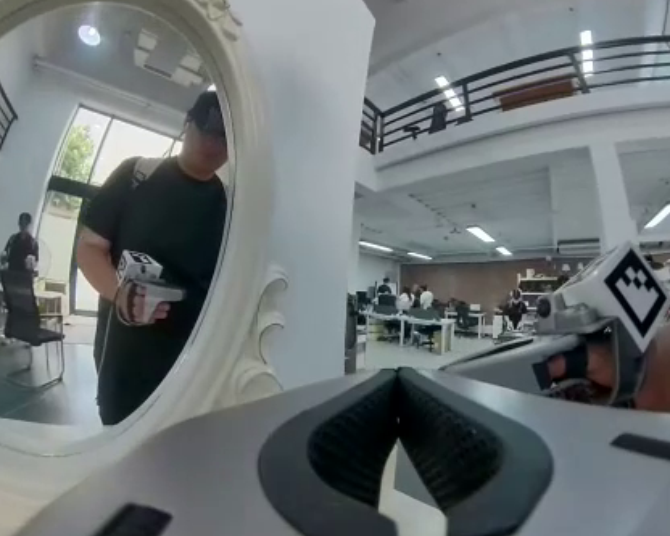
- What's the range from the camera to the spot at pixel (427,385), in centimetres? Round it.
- approximately 8 cm
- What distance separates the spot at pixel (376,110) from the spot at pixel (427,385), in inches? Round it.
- approximately 150 in
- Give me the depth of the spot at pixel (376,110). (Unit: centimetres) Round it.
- approximately 308 cm
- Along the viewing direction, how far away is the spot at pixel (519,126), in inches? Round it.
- approximately 62 in
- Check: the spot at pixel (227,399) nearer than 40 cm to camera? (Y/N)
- Y
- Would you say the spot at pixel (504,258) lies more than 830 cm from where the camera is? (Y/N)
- N
